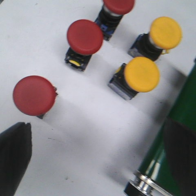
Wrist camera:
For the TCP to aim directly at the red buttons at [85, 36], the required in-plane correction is zero inches to the left and two inches up.
